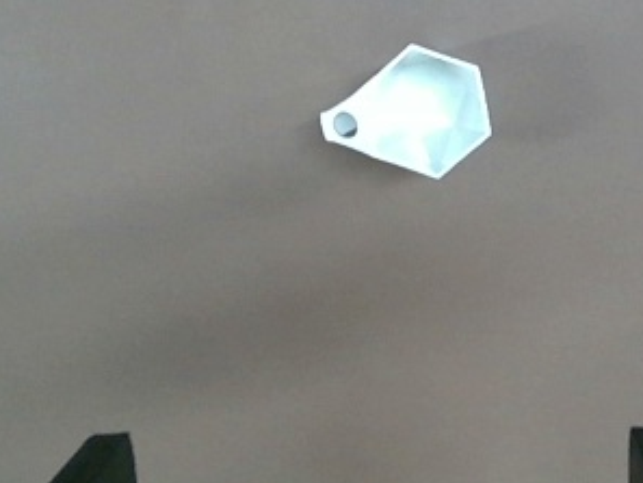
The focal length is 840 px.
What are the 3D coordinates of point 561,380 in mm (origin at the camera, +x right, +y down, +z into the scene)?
(189, 108, 654)

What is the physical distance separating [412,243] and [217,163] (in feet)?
0.522

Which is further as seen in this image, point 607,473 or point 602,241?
point 607,473

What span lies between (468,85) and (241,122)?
17.7 centimetres

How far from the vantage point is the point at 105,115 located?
64.8cm

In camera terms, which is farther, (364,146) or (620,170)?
(620,170)

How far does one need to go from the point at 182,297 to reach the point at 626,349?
0.347 m

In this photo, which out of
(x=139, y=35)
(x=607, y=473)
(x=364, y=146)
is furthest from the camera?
(x=607, y=473)

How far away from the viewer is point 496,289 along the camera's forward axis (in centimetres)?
64.2

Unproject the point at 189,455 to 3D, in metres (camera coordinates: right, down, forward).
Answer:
(-0.103, 0.169, 0.718)

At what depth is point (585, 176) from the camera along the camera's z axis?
606 millimetres

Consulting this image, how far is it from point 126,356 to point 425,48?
337 mm

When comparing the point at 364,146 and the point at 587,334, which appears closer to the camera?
the point at 364,146

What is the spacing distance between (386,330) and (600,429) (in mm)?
188

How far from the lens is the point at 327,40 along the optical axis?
0.608 metres

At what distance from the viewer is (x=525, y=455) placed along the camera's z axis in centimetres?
67.7

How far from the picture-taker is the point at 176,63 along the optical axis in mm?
629

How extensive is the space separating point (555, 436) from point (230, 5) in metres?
0.417

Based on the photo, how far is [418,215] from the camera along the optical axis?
0.635 m

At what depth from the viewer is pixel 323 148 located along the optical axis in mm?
631

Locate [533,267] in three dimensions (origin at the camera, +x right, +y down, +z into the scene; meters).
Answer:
(0.162, 0.020, 0.632)

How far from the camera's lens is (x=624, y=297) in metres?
0.627

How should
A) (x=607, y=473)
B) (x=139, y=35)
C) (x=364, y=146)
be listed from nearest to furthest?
1. (x=364, y=146)
2. (x=139, y=35)
3. (x=607, y=473)
